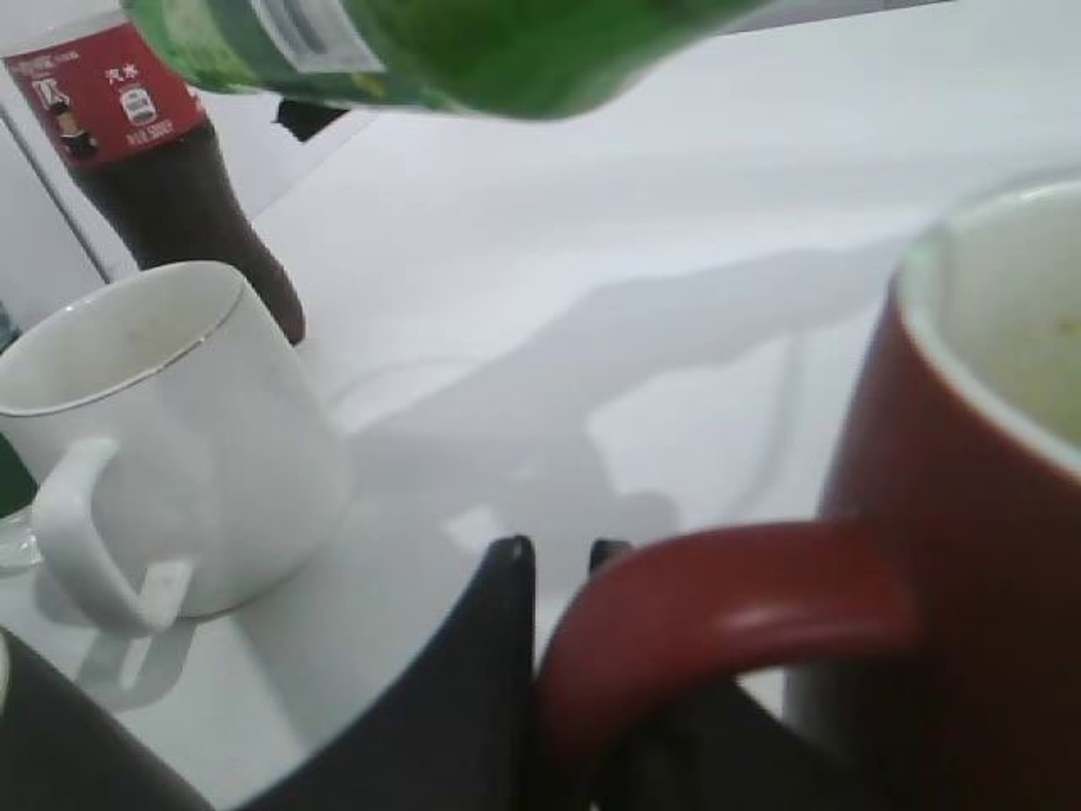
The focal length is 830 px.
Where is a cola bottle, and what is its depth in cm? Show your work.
Pixel: (151, 151)
Opposite edges: (109, 224), (222, 155)
Size in the image = √((222 − 109)² + (224 − 155)²) = 132 px
True size ≈ 5.4 cm
Depth = focal length × true size ÷ size in the image = 830 × 5.4 ÷ 132 = 34.0 cm
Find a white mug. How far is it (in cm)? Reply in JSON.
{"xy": [151, 440], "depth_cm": 23.4}
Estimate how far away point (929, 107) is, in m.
0.447
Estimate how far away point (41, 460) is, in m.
0.235
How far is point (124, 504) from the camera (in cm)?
23.7
